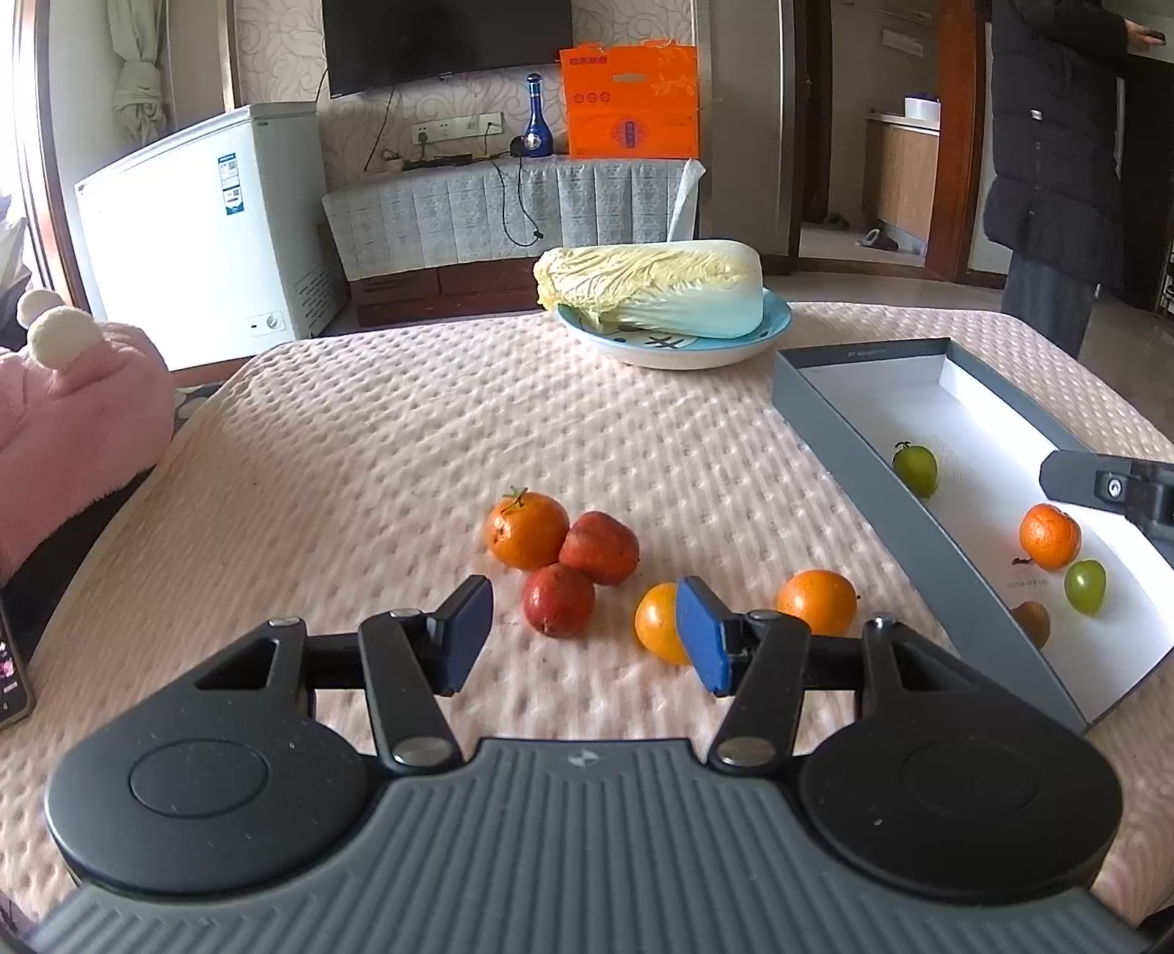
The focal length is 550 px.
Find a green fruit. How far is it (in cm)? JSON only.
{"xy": [916, 470], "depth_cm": 27.4}
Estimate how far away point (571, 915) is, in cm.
3.6
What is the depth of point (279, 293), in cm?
148.1
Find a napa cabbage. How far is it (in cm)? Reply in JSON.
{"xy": [650, 298], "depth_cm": 43.0}
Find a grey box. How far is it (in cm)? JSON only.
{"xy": [918, 514], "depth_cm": 22.3}
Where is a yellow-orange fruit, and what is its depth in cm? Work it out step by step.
Position in the image: (655, 622)
Endpoints: (651, 587), (664, 662)
Apparent span = √((664 - 651)² + (662 - 587)²) = 76 px
Real span ≈ 3.1 cm
Distance from the camera = focal length · real span / apparent span = 550 · 3.1 / 76 = 22.4 cm
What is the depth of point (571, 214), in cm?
161.2
